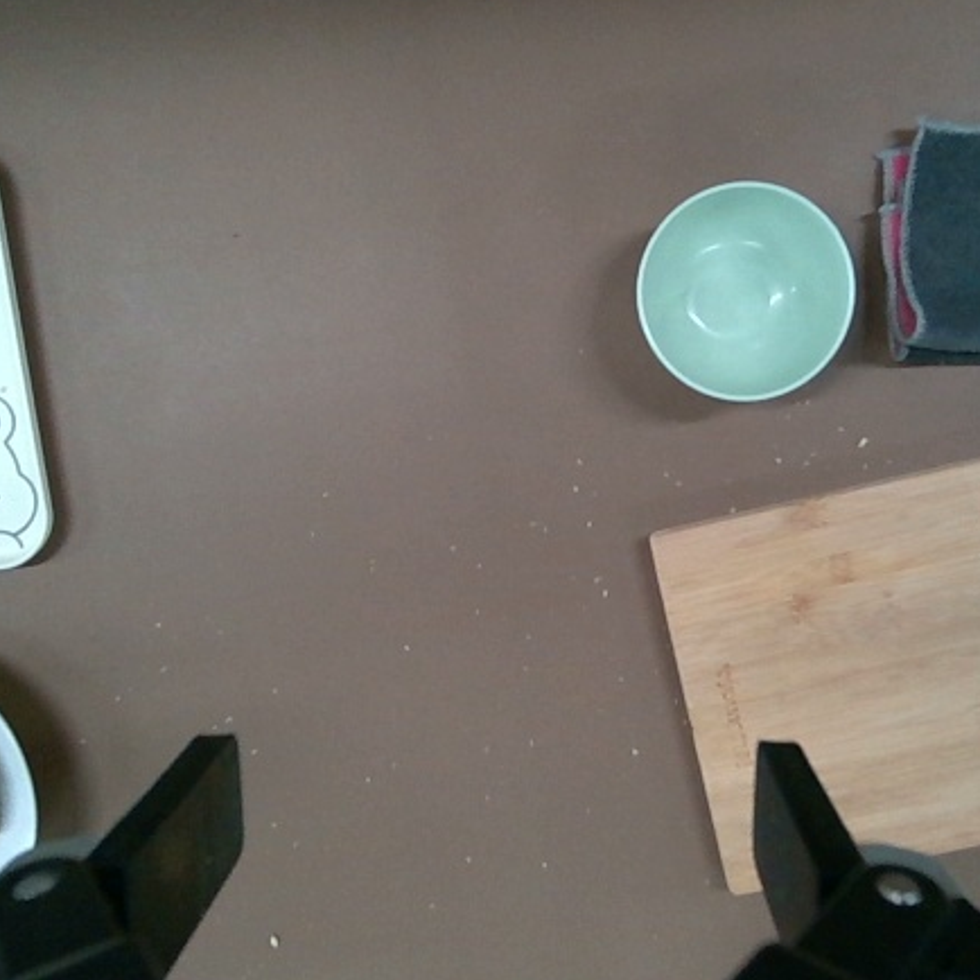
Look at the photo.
State whether the wooden cutting board at 861,626 appears left or right of the gripper.
right
Forward gap along the tool axis between gripper tips and the wooden cutting board at 861,626, in centimeters?
35.9 cm
